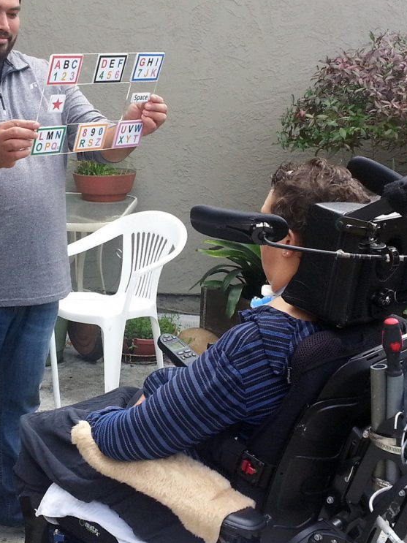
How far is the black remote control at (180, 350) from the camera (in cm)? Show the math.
Edges: (161, 334), (190, 363)
True size parallel to the image plane: about 10.4 cm
Apparent size = sqrt((190 - 161)^2 + (363 - 334)^2) = 41 px
Focal length: about 820 px
Distance from the camera = focal length * true size / apparent size = 820 * 10.4 / 41 = 208.0 cm
